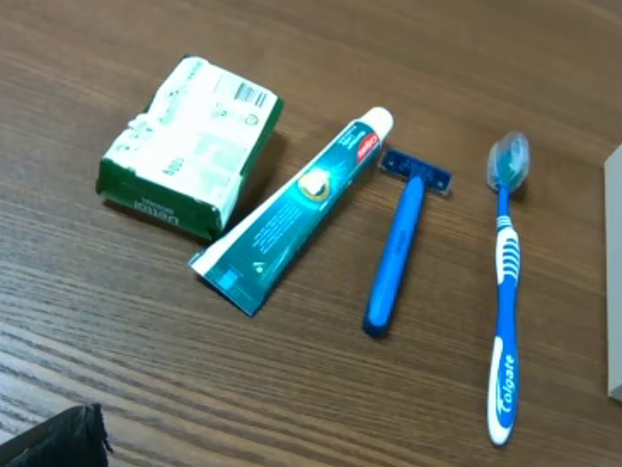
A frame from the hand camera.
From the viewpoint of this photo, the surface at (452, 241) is 11.5 inches away.
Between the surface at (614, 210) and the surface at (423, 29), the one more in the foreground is the surface at (614, 210).
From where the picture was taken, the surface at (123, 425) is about 8.0 inches away.
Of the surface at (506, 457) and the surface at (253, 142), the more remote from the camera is the surface at (253, 142).
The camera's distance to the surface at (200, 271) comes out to 9.5 inches.
